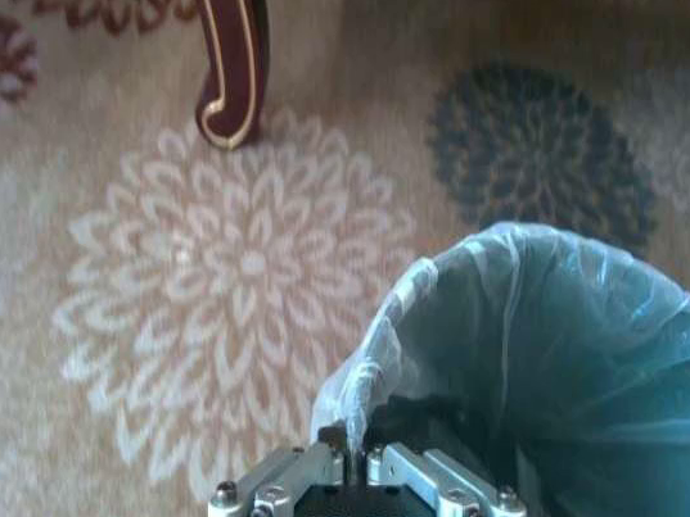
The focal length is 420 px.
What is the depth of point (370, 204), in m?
0.653
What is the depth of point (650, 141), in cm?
75.9
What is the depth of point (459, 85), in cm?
77.9
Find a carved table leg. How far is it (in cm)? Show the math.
Location: (229, 64)
Endpoints: (210, 68), (268, 68)
Span in pixels = 268 − 210 = 58 px
True span ≈ 8.1 cm
Distance from the camera = focal length × true span ÷ span in pixels = 420 × 8.1 ÷ 58 = 58.7 cm
